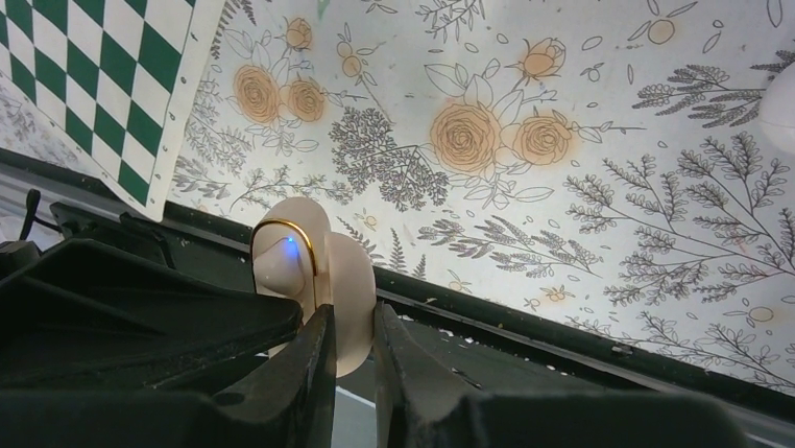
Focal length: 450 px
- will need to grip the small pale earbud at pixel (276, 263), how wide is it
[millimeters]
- 15 mm
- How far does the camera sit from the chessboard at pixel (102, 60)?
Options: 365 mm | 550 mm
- 365 mm
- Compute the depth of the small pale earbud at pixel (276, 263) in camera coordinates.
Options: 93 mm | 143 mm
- 143 mm
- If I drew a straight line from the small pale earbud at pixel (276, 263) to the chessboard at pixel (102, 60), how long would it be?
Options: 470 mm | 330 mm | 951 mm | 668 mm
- 330 mm
